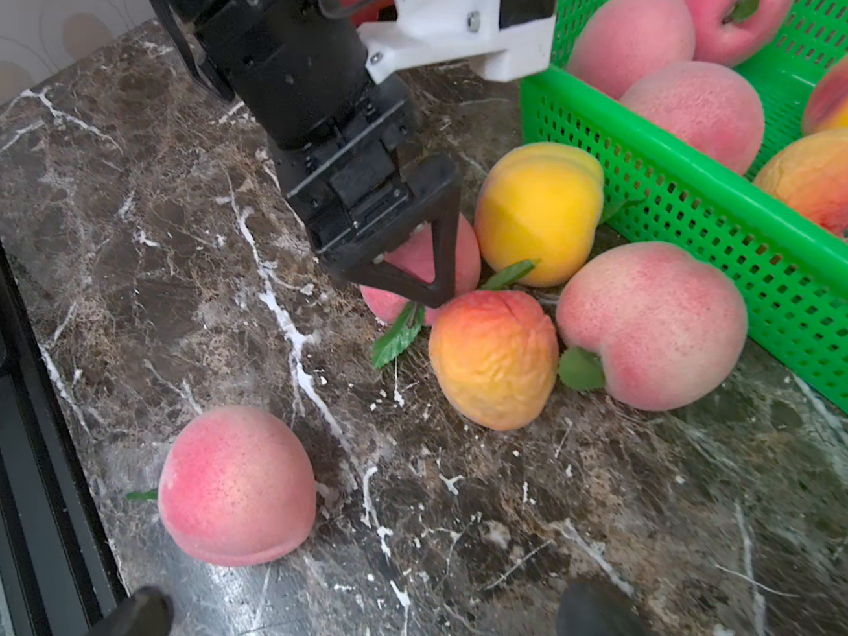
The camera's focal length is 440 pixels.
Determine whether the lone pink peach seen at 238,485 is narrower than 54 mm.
no

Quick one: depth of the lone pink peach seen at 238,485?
about 20.0 cm

